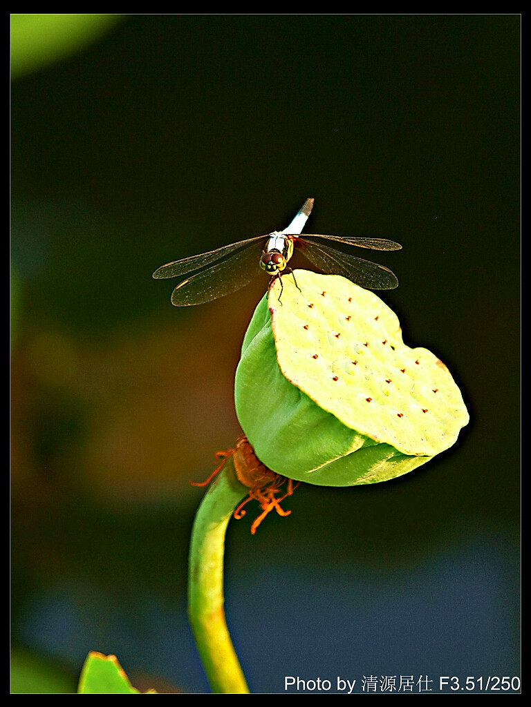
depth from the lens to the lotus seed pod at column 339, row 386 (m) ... 0.212
